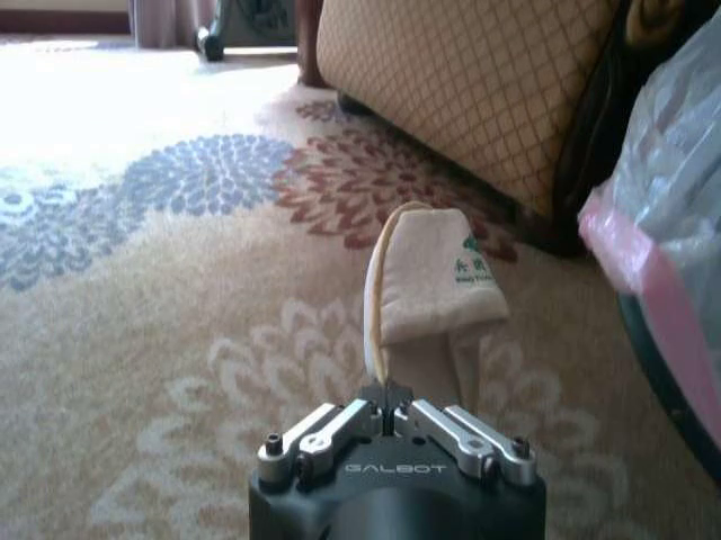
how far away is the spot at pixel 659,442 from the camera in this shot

about 34.1cm

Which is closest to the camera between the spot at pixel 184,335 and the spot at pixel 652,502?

the spot at pixel 652,502

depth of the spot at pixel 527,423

about 35.0cm

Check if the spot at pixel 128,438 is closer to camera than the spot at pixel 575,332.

yep

